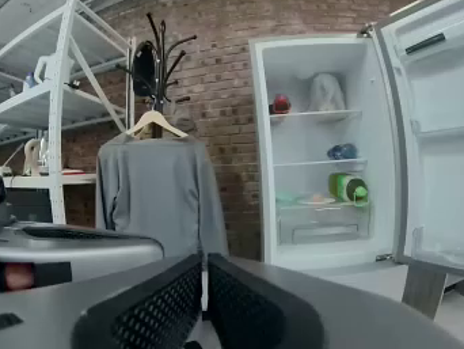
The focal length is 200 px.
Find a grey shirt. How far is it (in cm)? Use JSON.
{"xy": [158, 189], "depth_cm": 77.2}
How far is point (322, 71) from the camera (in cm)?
79.2
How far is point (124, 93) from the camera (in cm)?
139.2
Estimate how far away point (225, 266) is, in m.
0.097
